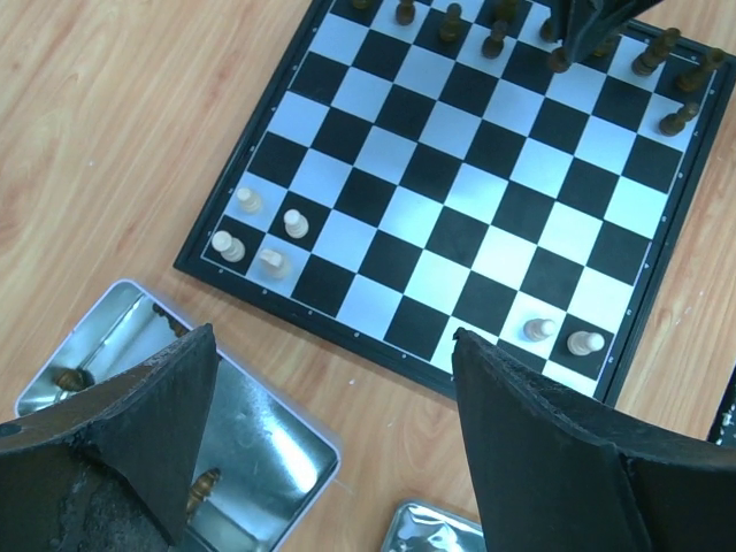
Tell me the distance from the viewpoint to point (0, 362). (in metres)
about 0.356 m
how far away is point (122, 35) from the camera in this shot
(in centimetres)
about 40.4 cm
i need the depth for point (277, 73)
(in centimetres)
about 37.4 cm
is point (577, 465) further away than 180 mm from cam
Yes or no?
no
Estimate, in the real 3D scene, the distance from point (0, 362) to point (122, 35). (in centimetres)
about 28.1 cm
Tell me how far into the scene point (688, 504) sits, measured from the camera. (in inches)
about 2.1 in
